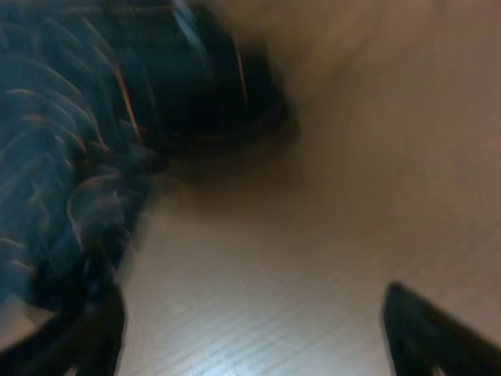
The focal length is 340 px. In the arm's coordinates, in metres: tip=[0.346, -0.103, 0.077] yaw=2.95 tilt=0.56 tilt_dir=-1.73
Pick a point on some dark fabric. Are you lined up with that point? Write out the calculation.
Dark fabric: pixel (81, 92)
Spot straight below the gripper: (255, 273)
Error right in the image ≈ -0.103 m
Error up in the image ≈ 0.103 m
Image right, in the arm's axes = (cos(yaw), sin(yaw)) = (cos(2.95), sin(2.95)) = (-0.982, 0.190)
Image up, in the arm's axes = (-sin(yaw), cos(yaw)) = (-0.190, -0.982)
Move = error right · image right + error up · image up = -0.103 · (-0.982, 0.190) + 0.103 · (-0.190, -0.982) = (0.082, -0.121) m
Target = tip + move = (0.346, -0.103) + (0.082, -0.121) = (0.428, -0.224) m
Distance to move = √(0.082² + (-0.121)²) = 0.146 m
Lined up (within 0.02 m)? 0.146 ≥ 0.02, so no
